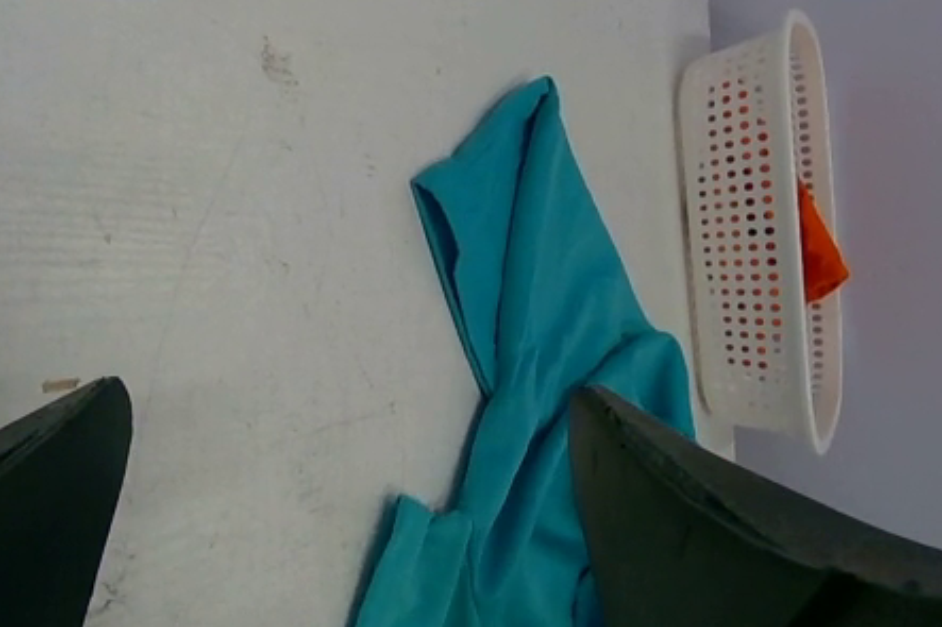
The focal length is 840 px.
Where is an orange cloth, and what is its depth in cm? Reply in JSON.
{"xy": [823, 268], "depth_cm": 77.4}
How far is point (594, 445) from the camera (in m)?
0.132
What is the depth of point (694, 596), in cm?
9.0
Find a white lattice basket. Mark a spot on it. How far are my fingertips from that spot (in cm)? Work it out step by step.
Where the fingertips would meet: pixel (350, 397), depth ≈ 14.9 cm
White lattice basket: pixel (753, 98), depth ≈ 61.2 cm
Ahead = object depth − fingertip depth = 61.2 − 14.9 = 46.3 cm
Right of the fingertips ≈ 28.1 cm
Down from the fingertips ≈ -16.6 cm
Straight-line distance = √(ahead² + right² + down²) = √(46.3² + 28.1² + (-16.6)²) = 56.6 cm
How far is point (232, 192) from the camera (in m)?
0.259
